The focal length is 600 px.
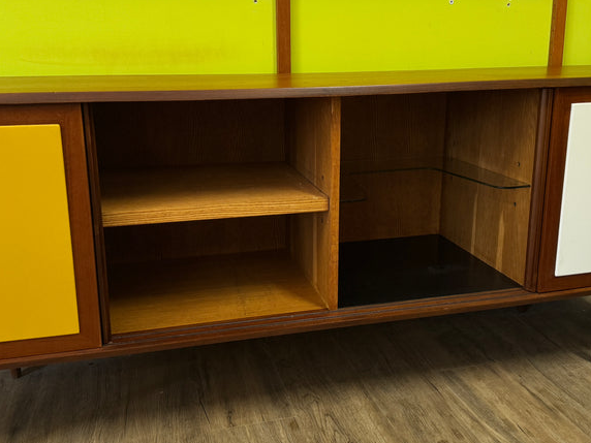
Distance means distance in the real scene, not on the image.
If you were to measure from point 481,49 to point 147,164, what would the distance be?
38.3 inches

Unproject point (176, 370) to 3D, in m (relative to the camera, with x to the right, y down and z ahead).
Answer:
(-0.30, 0.37, 1.52)

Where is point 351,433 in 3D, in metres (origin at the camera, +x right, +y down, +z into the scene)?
(0.12, 0.44, 1.28)

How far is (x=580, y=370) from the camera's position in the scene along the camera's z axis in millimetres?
1515

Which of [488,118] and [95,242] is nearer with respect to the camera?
[95,242]

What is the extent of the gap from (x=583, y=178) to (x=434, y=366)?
1.90 feet

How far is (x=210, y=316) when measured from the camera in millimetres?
1248

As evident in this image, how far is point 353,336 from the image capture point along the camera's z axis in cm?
168

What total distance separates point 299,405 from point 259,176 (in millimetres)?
529

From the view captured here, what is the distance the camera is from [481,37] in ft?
5.45

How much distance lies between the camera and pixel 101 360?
5.15 feet

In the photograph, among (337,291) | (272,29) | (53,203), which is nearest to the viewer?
(53,203)

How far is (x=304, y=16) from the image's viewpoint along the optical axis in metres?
1.53

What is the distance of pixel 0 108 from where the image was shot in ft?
3.21

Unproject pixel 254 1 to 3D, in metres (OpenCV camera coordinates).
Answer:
(-0.10, -0.55, 1.49)

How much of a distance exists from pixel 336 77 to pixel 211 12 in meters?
0.39

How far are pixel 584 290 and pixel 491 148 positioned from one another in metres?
0.39

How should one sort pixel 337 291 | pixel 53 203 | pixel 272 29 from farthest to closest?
pixel 272 29
pixel 337 291
pixel 53 203

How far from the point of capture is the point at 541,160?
1274mm

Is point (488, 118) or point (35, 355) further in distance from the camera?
point (488, 118)

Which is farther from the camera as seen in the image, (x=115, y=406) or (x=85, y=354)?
(x=115, y=406)

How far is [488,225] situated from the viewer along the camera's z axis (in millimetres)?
1516

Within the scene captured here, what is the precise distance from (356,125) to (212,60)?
420 millimetres
